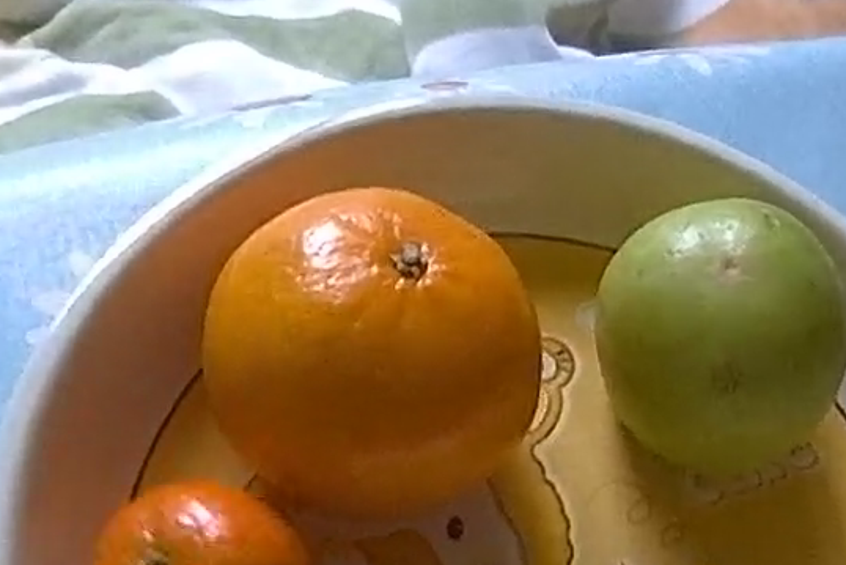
<question>Which direction, right or left, would the mandarin located at [367, 324] need to go to end up on the other side of the green fruit located at [725, 318] as seen by the camera?</question>
<answer>right</answer>
<question>Pushed sideways the short way to the frame's border, which border does the green fruit located at [725, 318] hit, left or right?</question>
<answer>right</answer>
